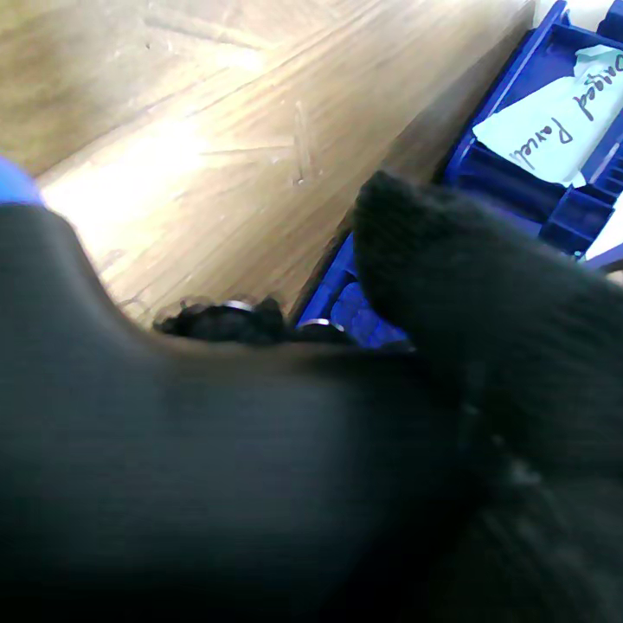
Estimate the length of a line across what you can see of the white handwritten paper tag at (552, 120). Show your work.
Real size: about 12.2 cm
Endpoints: (521, 167), (603, 46)
Size in pixels = sqrt((603 - 521)^2 + (167 - 46)^2) = 146 px
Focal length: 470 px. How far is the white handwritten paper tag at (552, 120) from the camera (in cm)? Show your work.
Distance = focal length * real size / size in pixels = 470 * 12.2 / 146 = 39.3 cm
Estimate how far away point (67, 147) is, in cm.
14.0
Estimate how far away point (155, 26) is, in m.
0.142
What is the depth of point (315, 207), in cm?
28.8
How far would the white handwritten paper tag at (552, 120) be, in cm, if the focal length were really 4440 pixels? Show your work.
Distance = focal length * real size / size in pixels = 4440 * 12.2 / 146 = 371.0 cm
